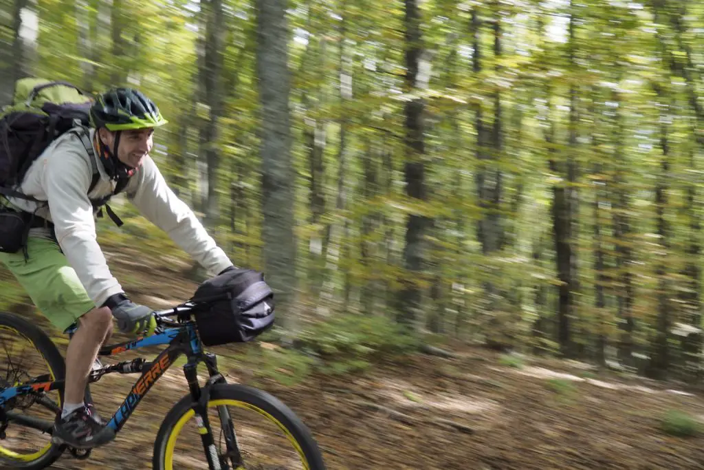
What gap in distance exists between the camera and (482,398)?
21.0ft

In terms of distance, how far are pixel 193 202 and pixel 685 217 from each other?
9142 millimetres

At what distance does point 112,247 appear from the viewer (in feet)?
32.9

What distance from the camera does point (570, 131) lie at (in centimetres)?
1033

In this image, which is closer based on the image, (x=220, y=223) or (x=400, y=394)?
(x=400, y=394)

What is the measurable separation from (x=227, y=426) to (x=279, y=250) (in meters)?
3.33

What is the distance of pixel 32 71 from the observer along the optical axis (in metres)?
6.44

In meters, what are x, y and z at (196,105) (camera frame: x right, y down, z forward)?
(-2.44, -2.04, 9.89)

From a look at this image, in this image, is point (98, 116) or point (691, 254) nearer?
point (98, 116)

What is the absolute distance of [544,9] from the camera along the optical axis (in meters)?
7.57

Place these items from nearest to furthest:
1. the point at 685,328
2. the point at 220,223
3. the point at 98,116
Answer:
the point at 98,116, the point at 220,223, the point at 685,328

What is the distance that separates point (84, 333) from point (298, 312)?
3.61 m

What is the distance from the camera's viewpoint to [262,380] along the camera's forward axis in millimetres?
5898

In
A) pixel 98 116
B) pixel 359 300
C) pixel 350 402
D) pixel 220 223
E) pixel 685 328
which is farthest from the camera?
pixel 359 300

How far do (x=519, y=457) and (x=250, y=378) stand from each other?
2.49 metres

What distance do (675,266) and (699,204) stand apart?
5.44 feet

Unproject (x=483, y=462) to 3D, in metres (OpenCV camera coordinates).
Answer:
(1.04, 1.80, 4.95)

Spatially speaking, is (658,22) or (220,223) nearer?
(658,22)

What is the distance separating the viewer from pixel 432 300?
1241 centimetres

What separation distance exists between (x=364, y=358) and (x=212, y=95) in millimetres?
5041

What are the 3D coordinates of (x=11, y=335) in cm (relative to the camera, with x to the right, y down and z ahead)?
(-216, 64, 397)

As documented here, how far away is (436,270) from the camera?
27.1 feet

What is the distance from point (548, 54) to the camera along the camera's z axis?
696cm
